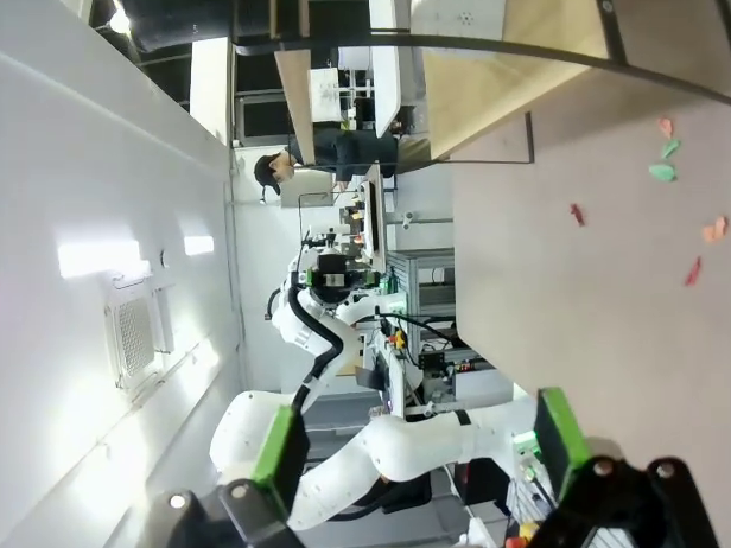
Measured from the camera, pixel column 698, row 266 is 29.8 centimeters away.
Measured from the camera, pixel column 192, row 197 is 403.1 centimeters away.
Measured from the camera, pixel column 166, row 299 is 318.6 centimeters away.
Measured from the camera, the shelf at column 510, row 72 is 31.4 centimeters away.
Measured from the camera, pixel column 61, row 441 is 167.2 centimeters away.
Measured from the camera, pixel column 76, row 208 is 206.0 centimeters away.
